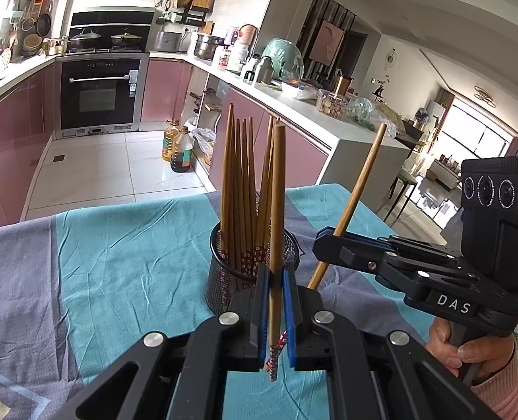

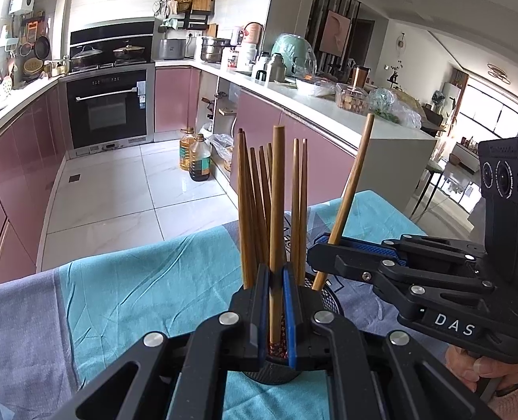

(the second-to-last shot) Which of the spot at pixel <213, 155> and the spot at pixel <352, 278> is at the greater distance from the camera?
spot at pixel <213, 155>
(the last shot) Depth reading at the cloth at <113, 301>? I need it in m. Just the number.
0.24
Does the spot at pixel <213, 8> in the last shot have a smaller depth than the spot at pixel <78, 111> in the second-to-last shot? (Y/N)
N
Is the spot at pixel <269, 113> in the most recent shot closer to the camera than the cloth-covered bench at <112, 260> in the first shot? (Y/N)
N
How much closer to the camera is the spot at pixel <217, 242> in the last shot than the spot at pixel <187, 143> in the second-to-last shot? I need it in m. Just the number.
1.30
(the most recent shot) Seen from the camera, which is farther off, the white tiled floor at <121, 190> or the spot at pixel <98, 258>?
white tiled floor at <121, 190>
